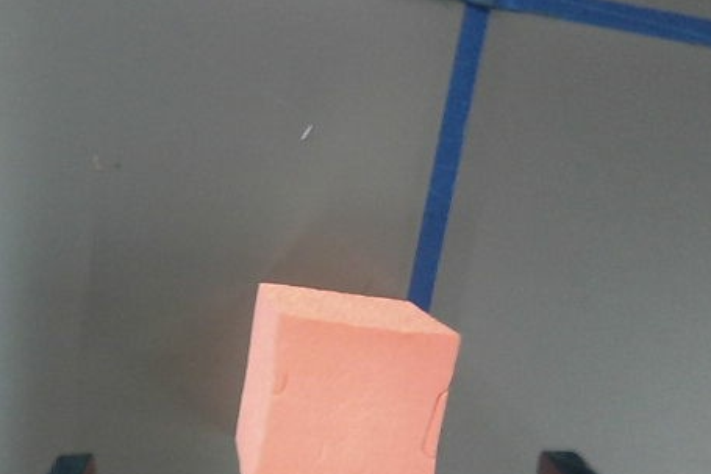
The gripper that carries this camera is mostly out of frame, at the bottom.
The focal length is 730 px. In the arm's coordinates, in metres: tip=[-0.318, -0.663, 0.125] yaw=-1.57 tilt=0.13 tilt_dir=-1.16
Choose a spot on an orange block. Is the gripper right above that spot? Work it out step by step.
Orange block: pixel (350, 371)
Going straight down, the gripper lands at: (278, 389)
Offset right in the picture ≈ 0.023 m
Offset up in the picture ≈ 0.004 m
Picture right, in the arm's axes = (cos(yaw), sin(yaw)) = (cos(-1.57), sin(-1.57)) = (0.001, -1.000)
Picture up, in the arm's axes = (-sin(yaw), cos(yaw)) = (1.000, 0.001)
Move = offset right × picture right + offset up × picture up = 0.023 × (0.001, -1.000) + 0.004 × (1.000, 0.001) = (0.004, -0.023) m
New position = tip + move = (-0.318, -0.663) + (0.004, -0.023) = (-0.314, -0.686) m
Distance to move = √(0.004² + (-0.023)²) = 0.023 m
Lined up (within 0.02 m)? 0.023 ≥ 0.02, so no
